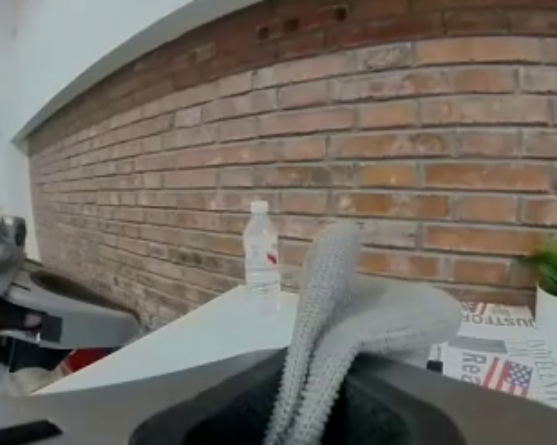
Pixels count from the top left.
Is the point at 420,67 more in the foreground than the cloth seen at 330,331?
nope
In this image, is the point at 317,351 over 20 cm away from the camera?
nope
